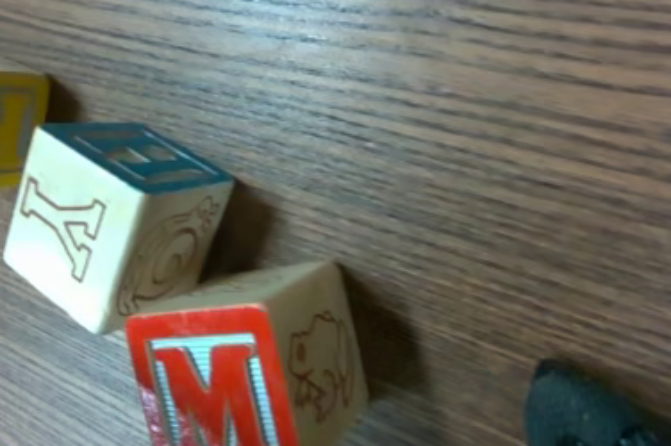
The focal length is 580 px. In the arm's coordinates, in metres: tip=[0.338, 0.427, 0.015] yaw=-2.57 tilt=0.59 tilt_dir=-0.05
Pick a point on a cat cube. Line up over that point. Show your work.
Cat cube: pixel (245, 345)
Spot straight below the gripper: (252, 387)
Gap right in the image ≈ 0.002 m
Gap up in the image ≈ 0.009 m
Image right, in the arm's axes = (cos(yaw), sin(yaw)) = (cos(-2.57), sin(-2.57)) = (-0.841, -0.541)
Image up, in the arm's axes = (-sin(yaw), cos(yaw)) = (0.541, -0.841)
Move = gap right × image right + gap up × image up = 0.002 × (-0.841, -0.541) + 0.009 × (0.541, -0.841) = (0.003, -0.009) m
Target = tip + move = (0.338, 0.427) + (0.003, -0.009) = (0.341, 0.418) m
Distance to move = √(0.003² + (-0.009)²) = 0.009 m
Lined up before moving (within 0.02 m)? 0.009 < 0.02, so yes
